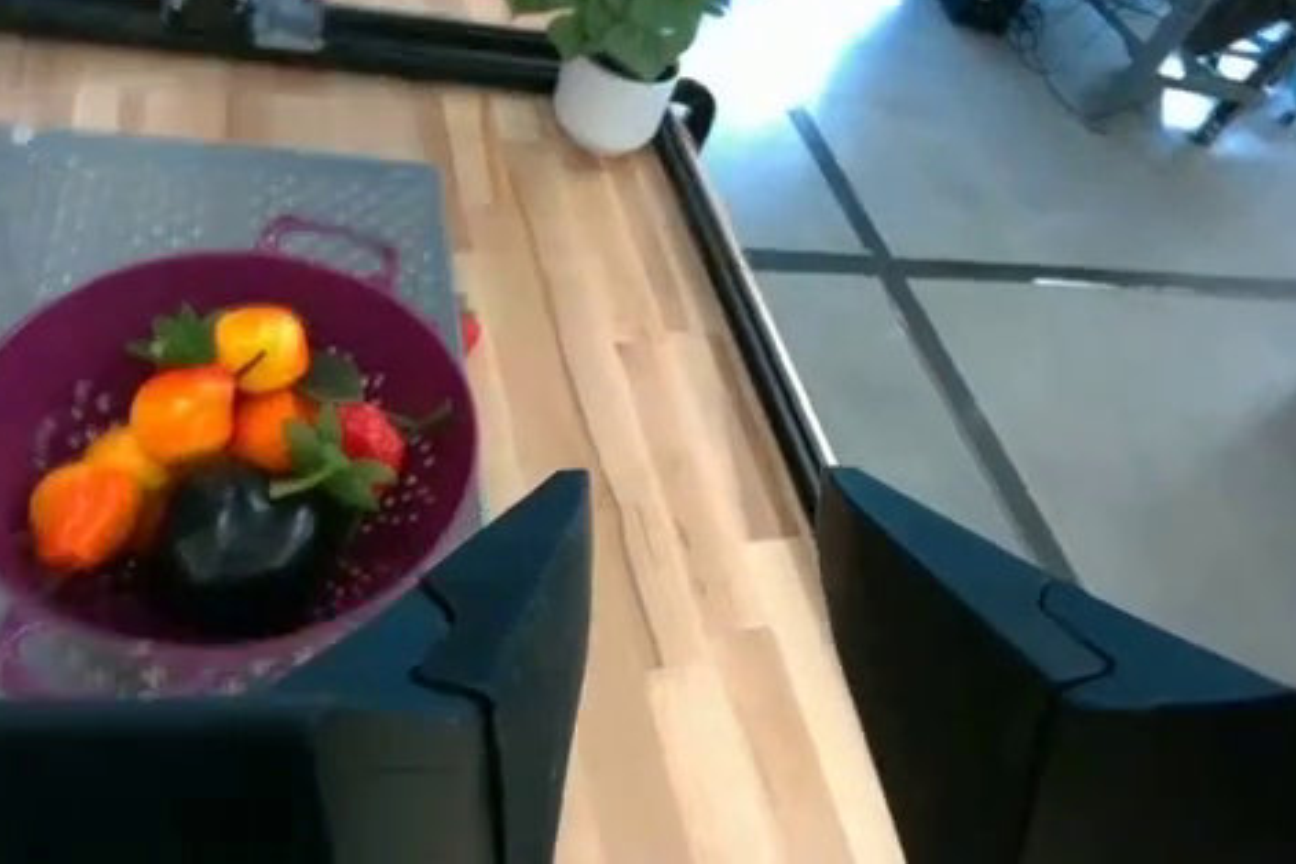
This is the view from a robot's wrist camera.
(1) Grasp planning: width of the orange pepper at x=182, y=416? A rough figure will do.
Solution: Somewhere near 31 millimeters.
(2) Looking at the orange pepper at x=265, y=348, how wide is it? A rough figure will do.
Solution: 28 millimeters
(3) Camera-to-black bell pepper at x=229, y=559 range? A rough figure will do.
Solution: Somewhere near 262 millimeters.
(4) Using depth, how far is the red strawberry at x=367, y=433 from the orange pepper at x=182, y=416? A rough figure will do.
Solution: Just about 59 millimeters.
